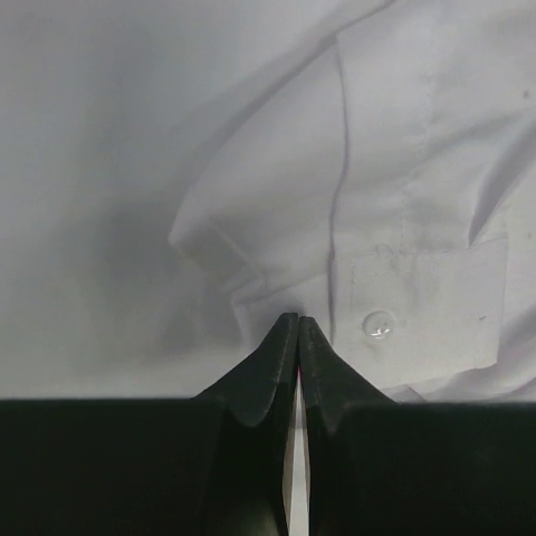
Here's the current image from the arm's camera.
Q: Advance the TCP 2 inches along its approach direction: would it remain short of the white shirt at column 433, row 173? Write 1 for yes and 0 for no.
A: 0
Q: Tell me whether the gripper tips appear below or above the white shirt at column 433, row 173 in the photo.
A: below
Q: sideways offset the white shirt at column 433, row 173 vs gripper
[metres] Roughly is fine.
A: 0.04 metres to the right
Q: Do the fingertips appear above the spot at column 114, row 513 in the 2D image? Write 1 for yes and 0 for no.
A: 1
